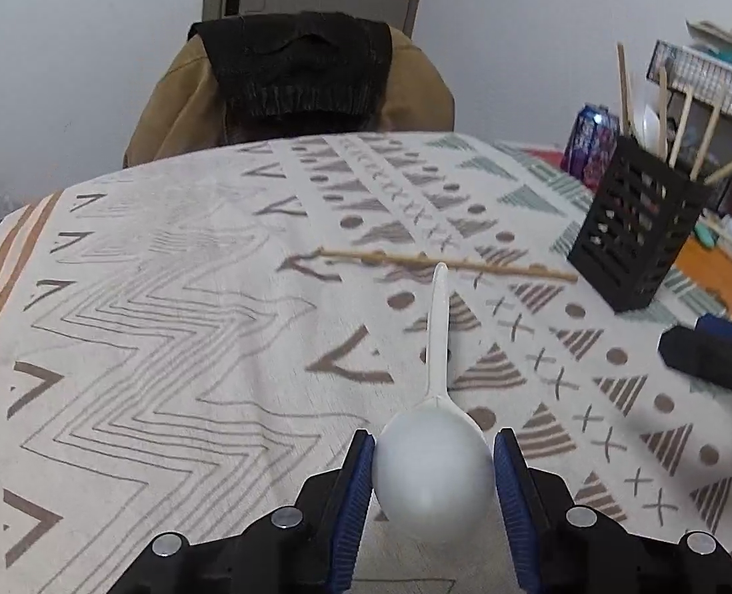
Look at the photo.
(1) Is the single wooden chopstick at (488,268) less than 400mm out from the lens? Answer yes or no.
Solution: yes
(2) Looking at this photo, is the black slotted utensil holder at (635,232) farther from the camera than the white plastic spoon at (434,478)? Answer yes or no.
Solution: yes
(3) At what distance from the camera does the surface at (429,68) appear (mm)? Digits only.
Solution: 609
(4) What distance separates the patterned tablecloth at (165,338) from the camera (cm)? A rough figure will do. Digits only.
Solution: 22
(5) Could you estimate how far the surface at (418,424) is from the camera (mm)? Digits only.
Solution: 122
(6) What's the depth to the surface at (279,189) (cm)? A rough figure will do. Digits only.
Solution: 36
